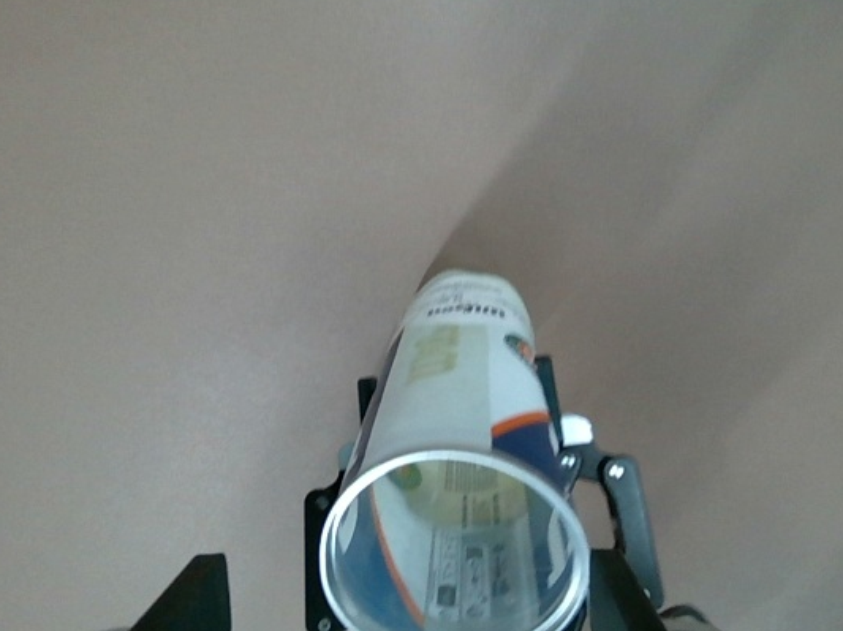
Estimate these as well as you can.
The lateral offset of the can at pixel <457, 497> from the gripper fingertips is 1.4 cm right.
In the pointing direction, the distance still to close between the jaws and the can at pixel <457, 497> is 8.3 cm.
